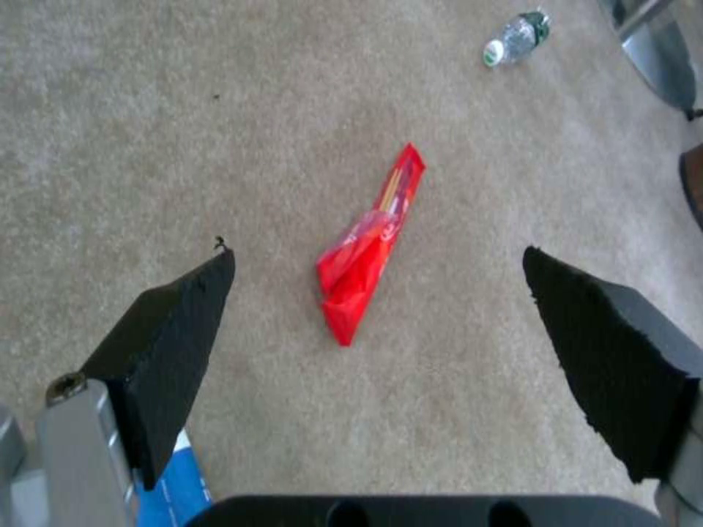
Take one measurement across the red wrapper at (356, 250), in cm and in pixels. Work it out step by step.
True size: about 22.1 cm
Endpoints: (326, 319), (401, 152)
Size in pixels = sqrt((401 - 326)^2 + (319 - 152)^2) = 183 px
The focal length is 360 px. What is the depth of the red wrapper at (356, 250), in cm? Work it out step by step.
Distance = focal length * true size / size in pixels = 360 * 22.1 / 183 = 43.5 cm
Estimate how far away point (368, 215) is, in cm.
43.9
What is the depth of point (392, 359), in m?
0.43
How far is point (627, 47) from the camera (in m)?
1.05
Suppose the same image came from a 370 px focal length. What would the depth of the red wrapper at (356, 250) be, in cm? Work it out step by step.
Distance = focal length * true size / size in pixels = 370 * 22.1 / 183 = 44.7 cm
